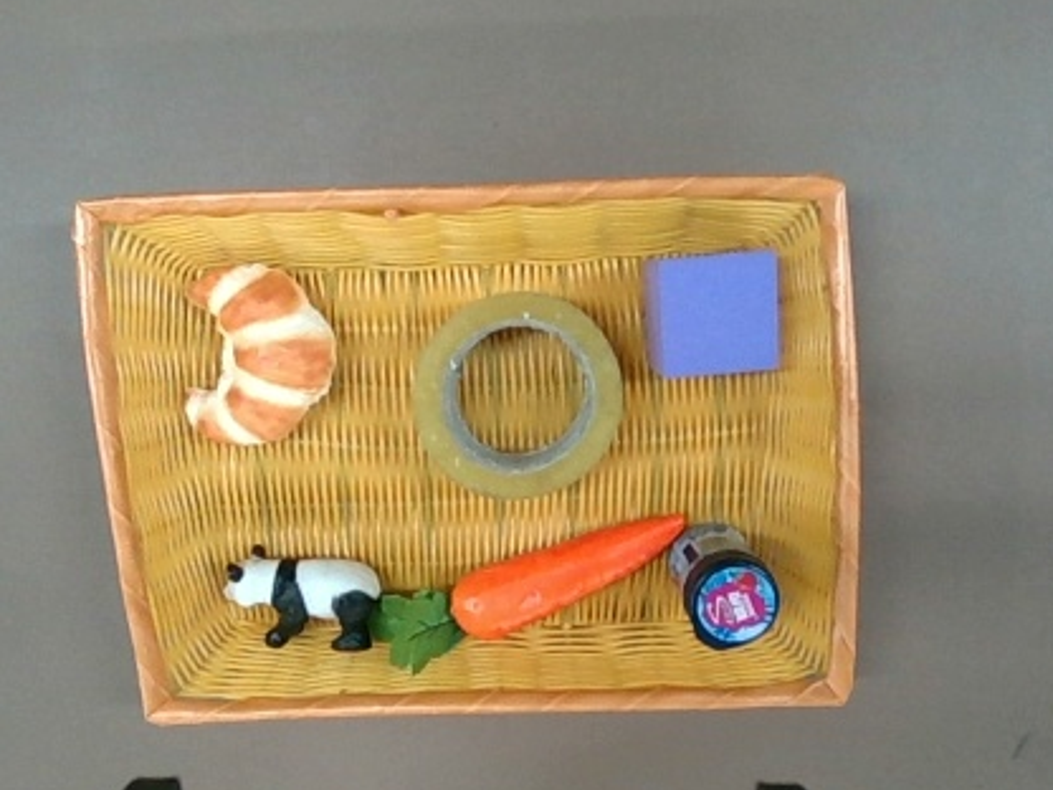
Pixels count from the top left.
What's the real length of the basket, longest dimension in cm? Digits only.
Answer:
39.6
Can I get the width of the basket in cm? Digits only.
Answer:
27.7
For a two-finger grasp, how wide is the tape in cm? Digits only.
Answer:
11.0
How far back from the lens is the basket in cm? Digits only.
Answer:
57.4
